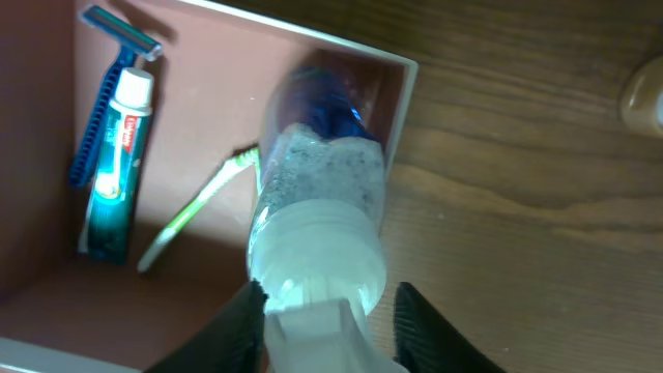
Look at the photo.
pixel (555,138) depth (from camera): 20 cm
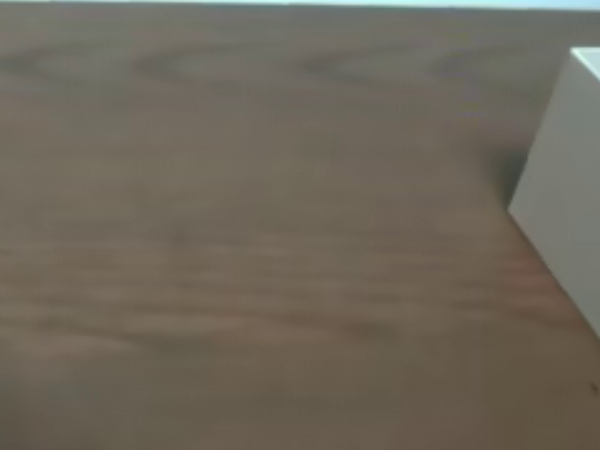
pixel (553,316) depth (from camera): 37 cm
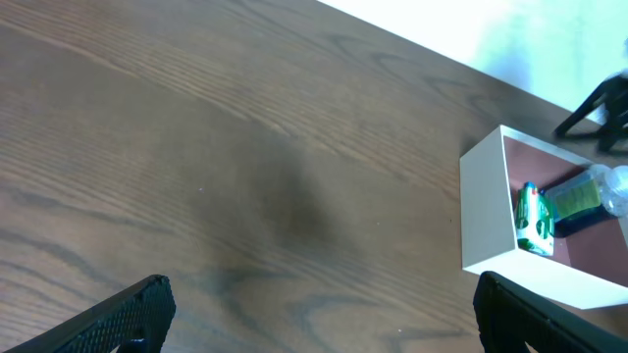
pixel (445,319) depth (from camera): 38 cm
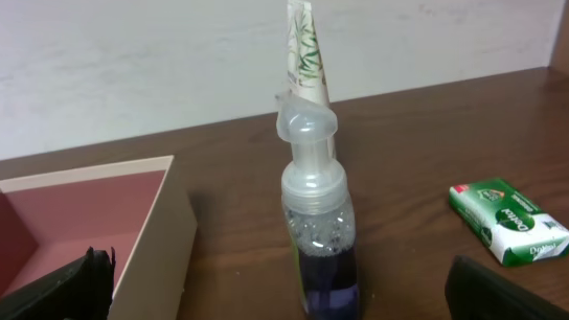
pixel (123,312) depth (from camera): 20 cm
